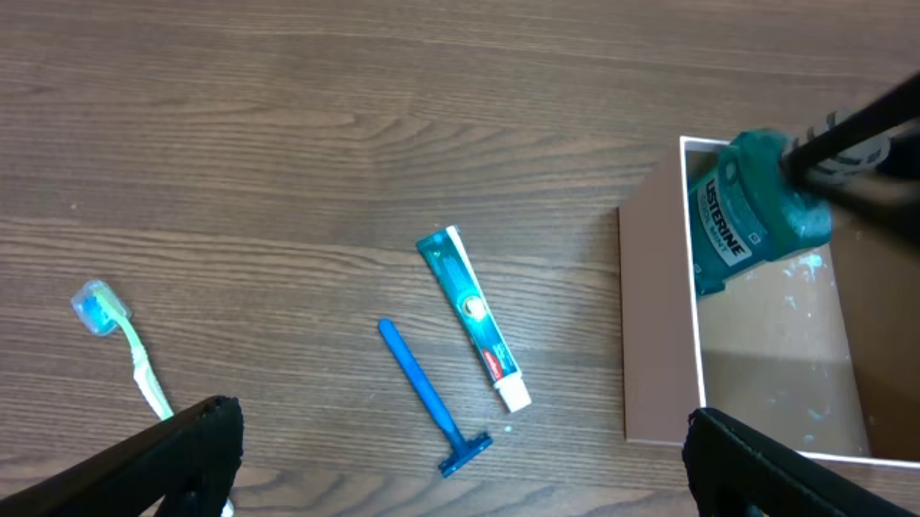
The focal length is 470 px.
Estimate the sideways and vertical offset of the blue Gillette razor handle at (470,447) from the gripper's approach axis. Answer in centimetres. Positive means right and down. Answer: [0.7, 17.6]
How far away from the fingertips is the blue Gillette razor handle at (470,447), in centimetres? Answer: 23.4
